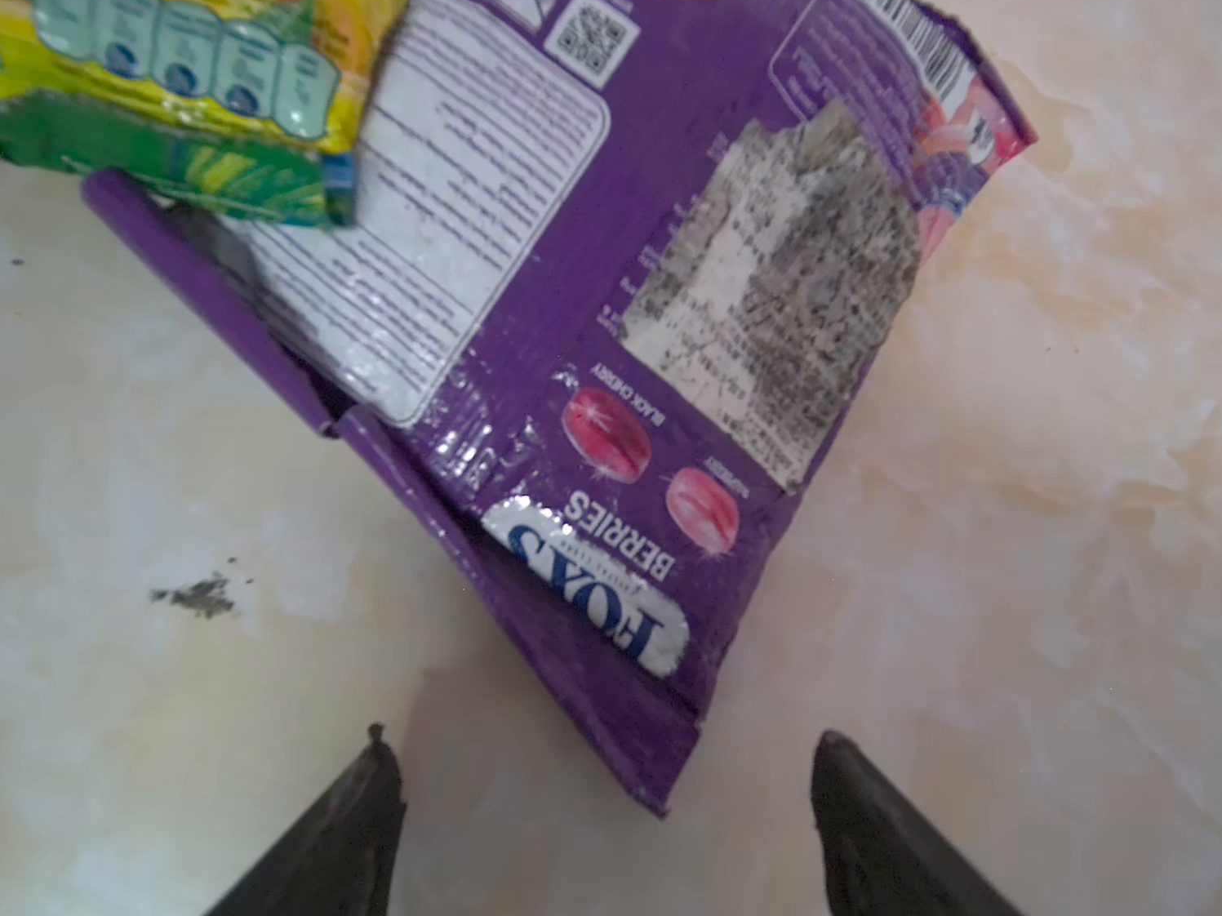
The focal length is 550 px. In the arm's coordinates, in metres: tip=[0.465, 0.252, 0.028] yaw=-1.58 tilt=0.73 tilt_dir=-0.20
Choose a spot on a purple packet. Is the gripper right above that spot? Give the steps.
Purple packet: at (547, 269)
Where the gripper would land: (594, 762)
Offset right in the picture ≈ -0.012 m
Offset up in the picture ≈ 0.077 m
Picture right, in the arm's axes = (cos(yaw), sin(yaw)) = (cos(-1.58), sin(-1.58)) = (-0.009, -1.000)
Picture up, in the arm's axes = (-sin(yaw), cos(yaw)) = (1.000, -0.009)
Move = offset right · picture right + offset up · picture up = -0.012 · (-0.009, -1.000) + 0.077 · (1.000, -0.009) = (0.077, 0.011) m
New position = tip + move = (0.465, 0.252) + (0.077, 0.011) = (0.542, 0.263) m
Length of the move = √(0.077² + 0.011²) = 0.078 m
Lined up (within 0.02 m)? 0.078 ≥ 0.02, so no
